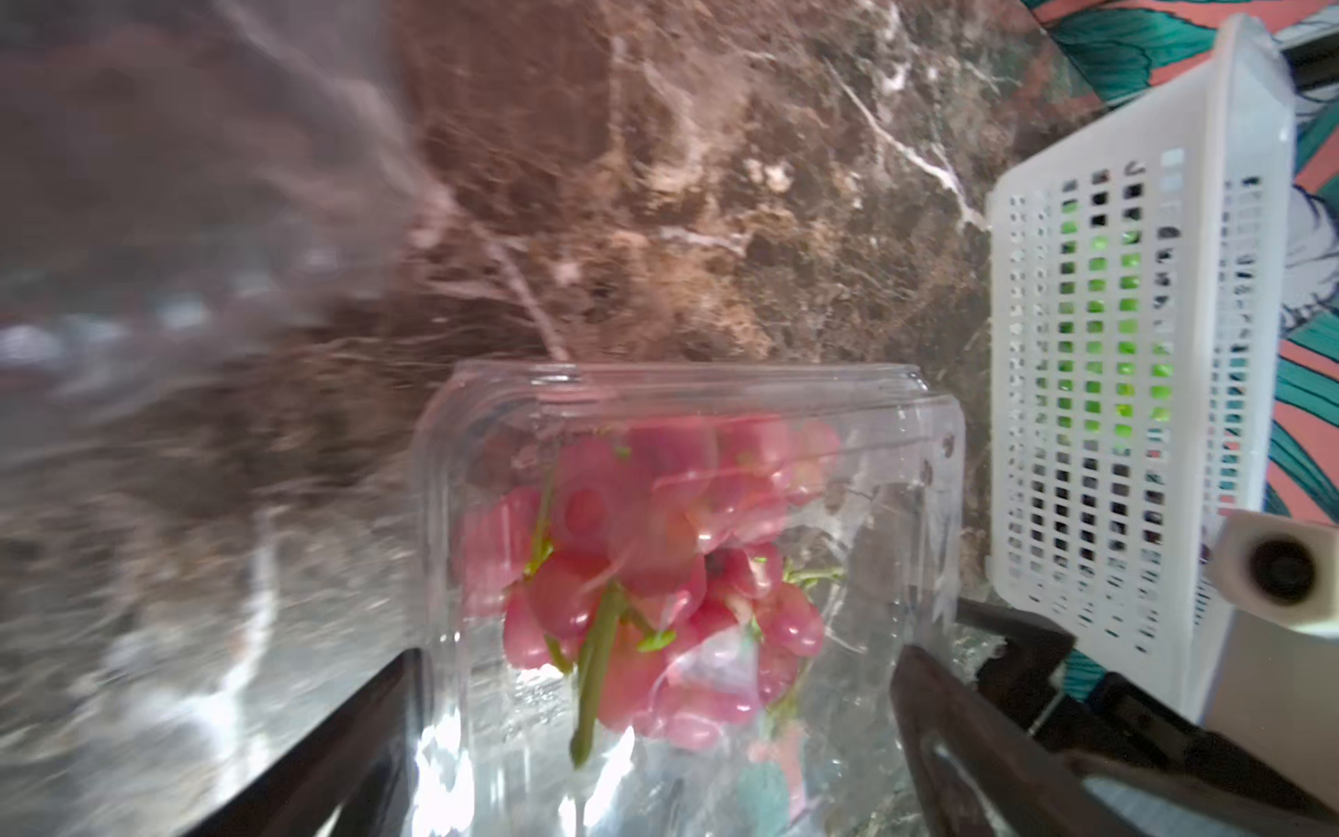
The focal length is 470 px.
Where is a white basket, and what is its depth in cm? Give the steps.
Pixel: (1137, 222)
Endpoints: (1099, 663), (1149, 92)
Size in pixels = √((1149 - 1099)² + (663 - 92)²) = 573 px
Real size ≈ 29.2 cm
Distance from the camera = focal length · real size / size in pixels = 470 · 29.2 / 573 = 24.0 cm
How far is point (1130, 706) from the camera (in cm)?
17.8
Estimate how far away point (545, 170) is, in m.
0.15
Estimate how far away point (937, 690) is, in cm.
8.2
